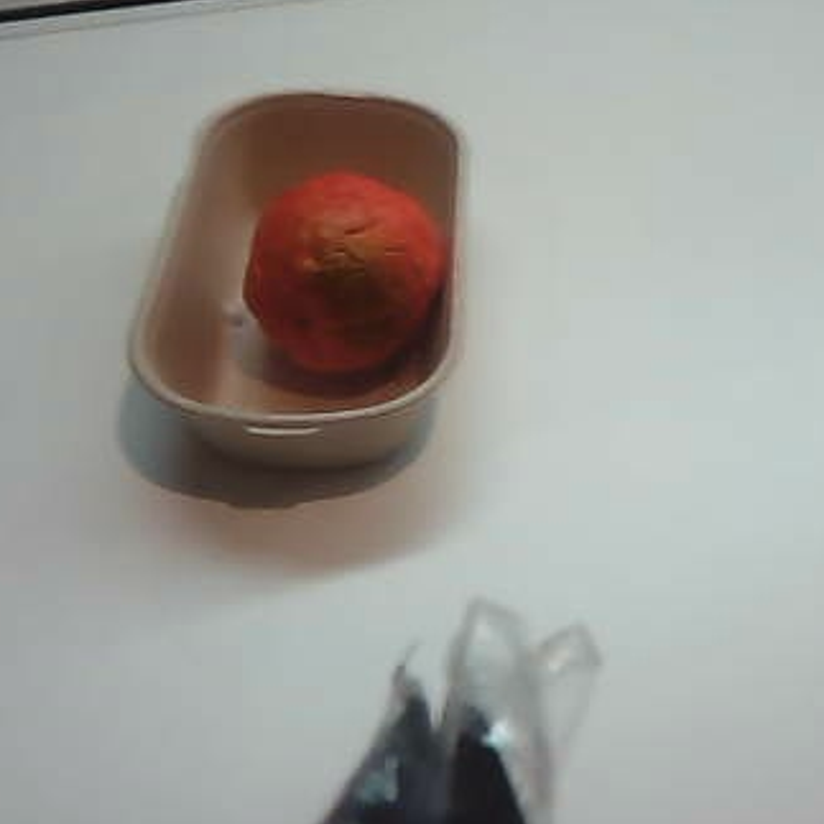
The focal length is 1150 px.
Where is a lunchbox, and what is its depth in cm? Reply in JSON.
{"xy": [202, 355], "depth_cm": 44.1}
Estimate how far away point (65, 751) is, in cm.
34.2
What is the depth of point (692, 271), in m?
0.512
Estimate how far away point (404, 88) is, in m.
0.596
